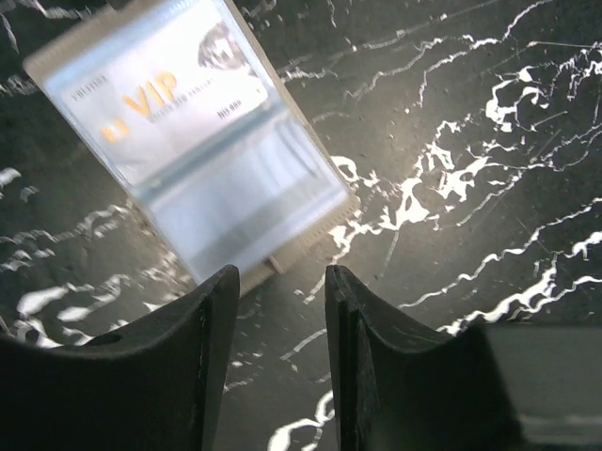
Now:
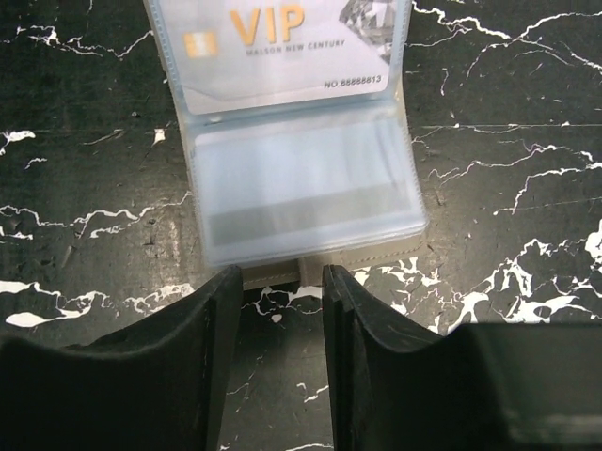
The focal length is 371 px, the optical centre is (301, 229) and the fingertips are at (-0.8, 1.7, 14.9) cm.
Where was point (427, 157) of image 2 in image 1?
[338, 83]
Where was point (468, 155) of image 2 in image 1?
[372, 70]
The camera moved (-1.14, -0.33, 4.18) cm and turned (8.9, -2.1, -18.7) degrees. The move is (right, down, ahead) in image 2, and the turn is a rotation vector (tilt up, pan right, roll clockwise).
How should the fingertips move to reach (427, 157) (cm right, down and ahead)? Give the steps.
In image 1: (338, 83)
Lens distortion: small
Without the rotation = (338, 83) rotated by (-8.9, 2.1, 18.7) degrees = (384, 165)
Disparity in x = 384 - 427 = -43 px
Pixels from centre = 384 - 301 = 83 px
Depth = (focal length * move right - pixels from centre * move ahead) / disparity = (371 * (-1.14) - 83 * 4.18) / (-43) = (-422.94 - 346.94) / (-43) = -769.88 / (-43) = 17.9 cm
Right of the camera = (x - centre x) * depth / focal length = (427 - 301) * 17.9 / 371 = 6.1 cm
Down from the camera = (y - centre y) * depth / focal length = (157 - 229) * 17.9 / 371 = -3.5 cm
From the fingertips = (right, down, depth) - fingertips = (6.1, -3.5, 17.9) - (-0.8, 1.7, 14.9) = (6.9, -5.2, 3.0) cm
Would closing now pinch that exact spot? no
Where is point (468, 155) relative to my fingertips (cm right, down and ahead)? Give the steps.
In image 1: (372, 70)
Lens distortion: small
Without the rotation = (372, 70) rotated by (-8.9, 2.1, 18.7) degrees = (419, 164)
Disparity in x = 419 - 468 = -49 px
Pixels from centre = 419 - 301 = 118 px
Depth = (focal length * move right - pixels from centre * move ahead) / disparity = (371 * (-1.14) - 118 * 4.18) / (-49) = (-422.94 - 493.24) / (-49) = -916.18 / (-49) = 18.7 cm
Right of the camera = (x - centre x) * depth / focal length = (468 - 301) * 18.7 / 371 = 8.4 cm
Down from the camera = (y - centre y) * depth / focal length = (155 - 229) * 18.7 / 371 = -3.7 cm
From the fingertips = (right, down, depth) - fingertips = (8.4, -3.7, 18.7) - (-0.8, 1.7, 14.9) = (9.2, -5.4, 3.8) cm
Would closing now pinch that exact spot? no
